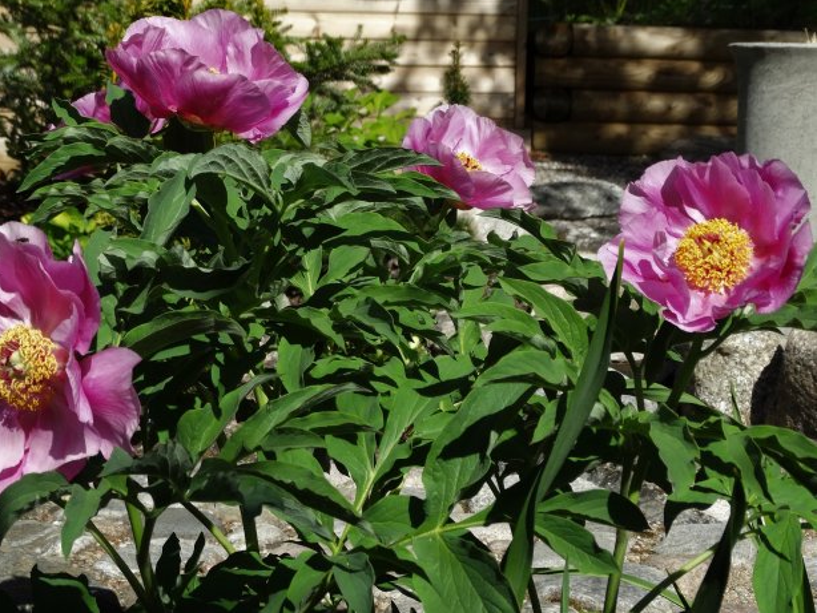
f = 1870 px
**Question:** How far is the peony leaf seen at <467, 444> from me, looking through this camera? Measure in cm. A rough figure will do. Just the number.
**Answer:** 89

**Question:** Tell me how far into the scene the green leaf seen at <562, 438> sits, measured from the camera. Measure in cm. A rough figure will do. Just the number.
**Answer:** 84

